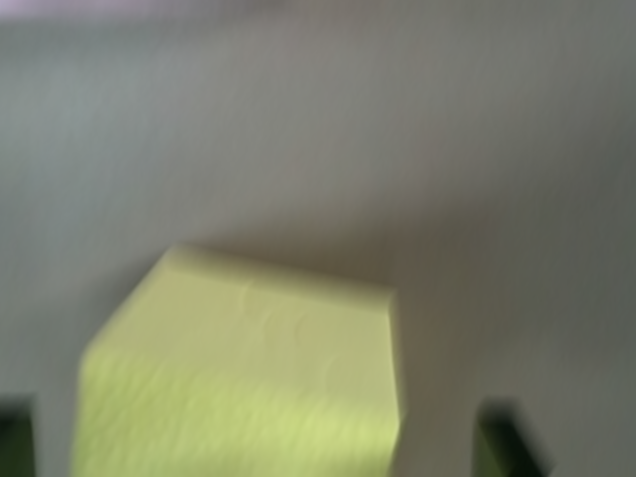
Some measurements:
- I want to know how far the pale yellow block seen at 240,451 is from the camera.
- 135 millimetres
